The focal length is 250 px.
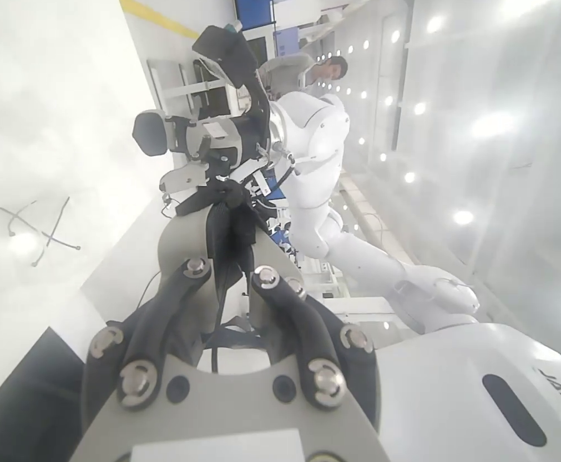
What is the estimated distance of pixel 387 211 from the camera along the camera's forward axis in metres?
5.905

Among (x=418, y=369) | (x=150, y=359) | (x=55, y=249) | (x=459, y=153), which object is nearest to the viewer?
(x=150, y=359)

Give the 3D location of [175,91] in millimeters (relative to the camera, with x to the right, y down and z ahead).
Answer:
(-814, -1079, 1707)

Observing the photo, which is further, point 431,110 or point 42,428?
point 431,110

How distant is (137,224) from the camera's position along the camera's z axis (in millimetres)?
1444

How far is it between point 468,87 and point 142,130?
197.52 inches

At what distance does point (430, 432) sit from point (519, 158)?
14.508 ft

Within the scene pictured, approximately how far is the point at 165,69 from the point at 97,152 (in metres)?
2.094

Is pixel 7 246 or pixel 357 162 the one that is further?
pixel 357 162

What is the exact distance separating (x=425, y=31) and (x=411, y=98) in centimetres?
100.9

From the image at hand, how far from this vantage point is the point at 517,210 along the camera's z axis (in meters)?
3.762

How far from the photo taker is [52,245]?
0.854 ft

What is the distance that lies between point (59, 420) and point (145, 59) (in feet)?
6.798

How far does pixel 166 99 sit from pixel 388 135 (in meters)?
4.963

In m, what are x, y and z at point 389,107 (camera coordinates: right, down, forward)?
(2.163, -2.598, 5.404)

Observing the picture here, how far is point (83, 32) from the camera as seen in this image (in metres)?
0.316

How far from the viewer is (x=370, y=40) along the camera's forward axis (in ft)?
18.132

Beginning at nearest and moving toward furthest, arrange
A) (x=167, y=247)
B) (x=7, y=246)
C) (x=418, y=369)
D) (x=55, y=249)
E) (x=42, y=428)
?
(x=167, y=247) → (x=7, y=246) → (x=55, y=249) → (x=418, y=369) → (x=42, y=428)

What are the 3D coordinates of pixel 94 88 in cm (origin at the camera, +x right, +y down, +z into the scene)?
(-30.3, -23.4, 33.8)

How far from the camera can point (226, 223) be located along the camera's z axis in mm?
128

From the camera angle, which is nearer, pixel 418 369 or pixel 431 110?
pixel 418 369

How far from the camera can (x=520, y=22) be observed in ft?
10.801

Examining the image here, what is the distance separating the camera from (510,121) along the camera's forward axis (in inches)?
141.94
